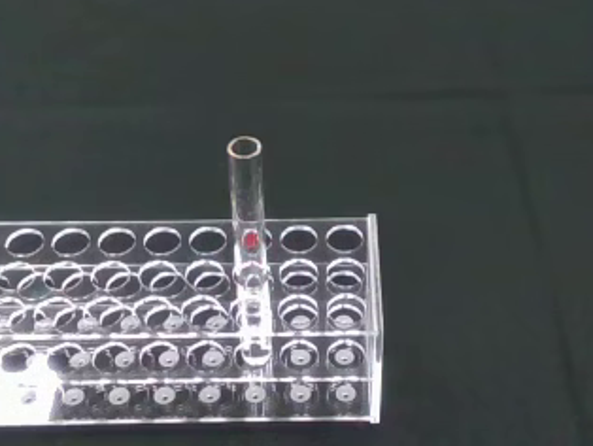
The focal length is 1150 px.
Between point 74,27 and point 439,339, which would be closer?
point 439,339

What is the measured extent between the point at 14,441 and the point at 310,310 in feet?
0.55

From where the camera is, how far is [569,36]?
85.8 centimetres

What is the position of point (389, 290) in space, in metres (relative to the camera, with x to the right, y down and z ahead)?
(0.054, 0.039, 0.675)

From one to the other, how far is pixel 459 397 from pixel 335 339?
8.5 cm

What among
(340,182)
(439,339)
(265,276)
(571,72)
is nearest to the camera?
(265,276)

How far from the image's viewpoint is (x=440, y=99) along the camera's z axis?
80.5 centimetres

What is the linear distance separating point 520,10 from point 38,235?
44.5cm

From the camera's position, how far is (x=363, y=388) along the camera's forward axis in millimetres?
608

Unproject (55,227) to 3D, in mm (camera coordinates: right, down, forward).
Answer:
(-127, 2, 611)

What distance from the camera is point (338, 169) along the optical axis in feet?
2.47

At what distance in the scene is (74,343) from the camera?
1.935 ft

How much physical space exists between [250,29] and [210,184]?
178mm

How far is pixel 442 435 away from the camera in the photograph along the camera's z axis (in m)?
0.60

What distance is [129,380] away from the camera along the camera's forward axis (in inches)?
23.88

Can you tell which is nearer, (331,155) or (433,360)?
(433,360)

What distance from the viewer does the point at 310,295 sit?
59.1cm
